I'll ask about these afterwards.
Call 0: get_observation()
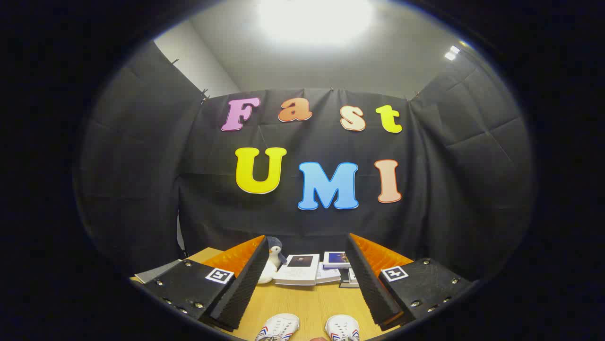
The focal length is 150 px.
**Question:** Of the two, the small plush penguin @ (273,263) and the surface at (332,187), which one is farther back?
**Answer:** surface at (332,187)

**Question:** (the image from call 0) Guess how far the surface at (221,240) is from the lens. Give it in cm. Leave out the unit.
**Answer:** 80.9

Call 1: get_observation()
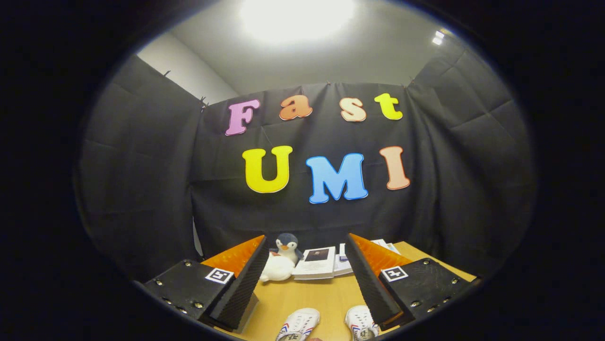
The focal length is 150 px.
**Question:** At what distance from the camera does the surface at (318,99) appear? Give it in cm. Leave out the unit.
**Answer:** 98.5

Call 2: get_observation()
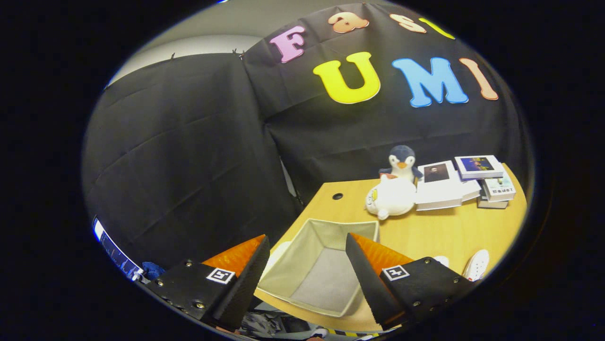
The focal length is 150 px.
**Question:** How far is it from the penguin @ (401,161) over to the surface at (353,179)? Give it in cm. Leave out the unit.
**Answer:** 43.4

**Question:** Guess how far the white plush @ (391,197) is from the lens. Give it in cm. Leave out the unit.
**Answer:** 44.4

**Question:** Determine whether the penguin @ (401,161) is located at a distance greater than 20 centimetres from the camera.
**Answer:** Yes.

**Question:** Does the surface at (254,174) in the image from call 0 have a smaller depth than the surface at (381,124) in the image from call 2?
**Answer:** No.

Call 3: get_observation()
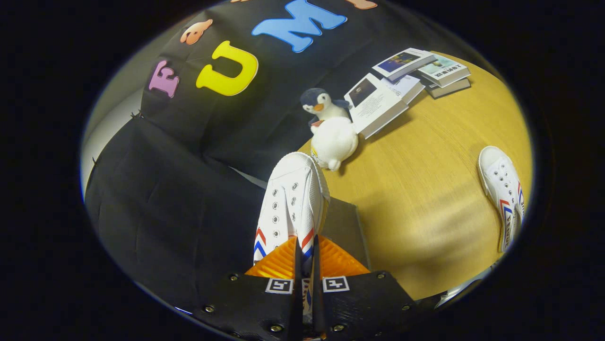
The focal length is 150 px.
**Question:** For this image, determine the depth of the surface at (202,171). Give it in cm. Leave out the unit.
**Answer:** 81.6

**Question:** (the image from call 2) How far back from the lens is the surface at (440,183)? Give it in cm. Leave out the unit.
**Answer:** 39.6

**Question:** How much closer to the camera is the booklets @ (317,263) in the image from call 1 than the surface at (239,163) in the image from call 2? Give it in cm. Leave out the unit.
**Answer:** 27.3

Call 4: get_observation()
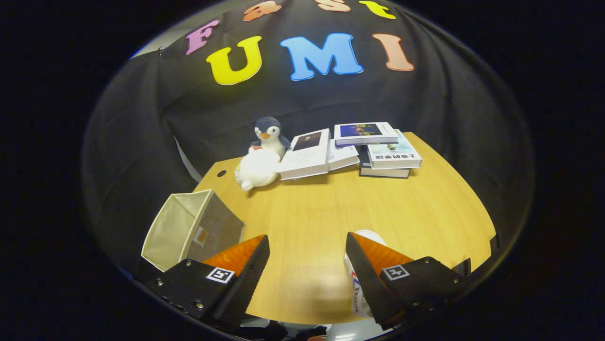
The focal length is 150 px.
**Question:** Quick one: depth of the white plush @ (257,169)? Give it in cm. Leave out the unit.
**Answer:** 49.0

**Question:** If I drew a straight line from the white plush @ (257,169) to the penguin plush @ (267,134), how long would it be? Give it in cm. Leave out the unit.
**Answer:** 15.8

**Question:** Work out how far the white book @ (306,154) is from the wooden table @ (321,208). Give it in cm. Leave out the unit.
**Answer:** 20.8

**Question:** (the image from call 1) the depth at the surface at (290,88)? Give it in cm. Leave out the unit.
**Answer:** 103.5

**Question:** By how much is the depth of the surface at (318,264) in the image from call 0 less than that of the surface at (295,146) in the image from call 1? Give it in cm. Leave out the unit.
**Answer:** 36.1

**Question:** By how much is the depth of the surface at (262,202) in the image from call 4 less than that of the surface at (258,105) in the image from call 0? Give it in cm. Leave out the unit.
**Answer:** 52.8

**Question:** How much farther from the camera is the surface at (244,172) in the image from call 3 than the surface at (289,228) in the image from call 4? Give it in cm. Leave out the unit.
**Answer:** 68.7

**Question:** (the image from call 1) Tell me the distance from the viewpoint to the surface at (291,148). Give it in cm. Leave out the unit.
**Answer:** 94.9

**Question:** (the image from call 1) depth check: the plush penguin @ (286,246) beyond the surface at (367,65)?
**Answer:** No.

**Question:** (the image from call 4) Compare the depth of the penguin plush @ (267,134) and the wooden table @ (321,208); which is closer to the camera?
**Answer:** wooden table

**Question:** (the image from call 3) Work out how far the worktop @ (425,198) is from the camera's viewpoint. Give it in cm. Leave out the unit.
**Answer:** 23.9

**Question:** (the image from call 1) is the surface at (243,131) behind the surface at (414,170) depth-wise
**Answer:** Yes.

